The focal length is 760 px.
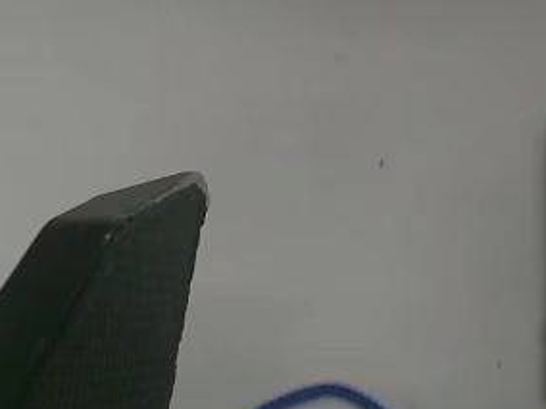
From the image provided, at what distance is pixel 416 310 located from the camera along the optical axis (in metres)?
0.133

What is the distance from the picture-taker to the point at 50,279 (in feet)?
0.238

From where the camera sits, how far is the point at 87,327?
0.233 feet

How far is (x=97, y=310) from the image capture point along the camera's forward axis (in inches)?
2.87

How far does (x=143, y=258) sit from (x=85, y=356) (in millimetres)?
15

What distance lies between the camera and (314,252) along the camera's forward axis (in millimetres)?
143

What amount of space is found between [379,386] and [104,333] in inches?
2.62

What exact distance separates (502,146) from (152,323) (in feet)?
0.269

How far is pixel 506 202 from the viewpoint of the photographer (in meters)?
0.136

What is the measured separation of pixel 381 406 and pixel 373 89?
0.213 feet

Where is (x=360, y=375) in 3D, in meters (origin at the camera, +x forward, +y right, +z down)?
(0.131, 0.015, 0.029)

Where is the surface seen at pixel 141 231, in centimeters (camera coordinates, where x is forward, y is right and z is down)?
(8.3, -1.3, 0.3)

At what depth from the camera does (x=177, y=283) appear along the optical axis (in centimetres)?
9.7

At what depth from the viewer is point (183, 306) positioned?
3.90 inches

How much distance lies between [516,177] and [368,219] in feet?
0.095

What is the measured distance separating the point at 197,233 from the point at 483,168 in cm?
6.3

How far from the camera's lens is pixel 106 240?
7.6 centimetres

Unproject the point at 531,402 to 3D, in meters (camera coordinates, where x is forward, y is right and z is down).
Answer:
(0.119, 0.041, 0.031)
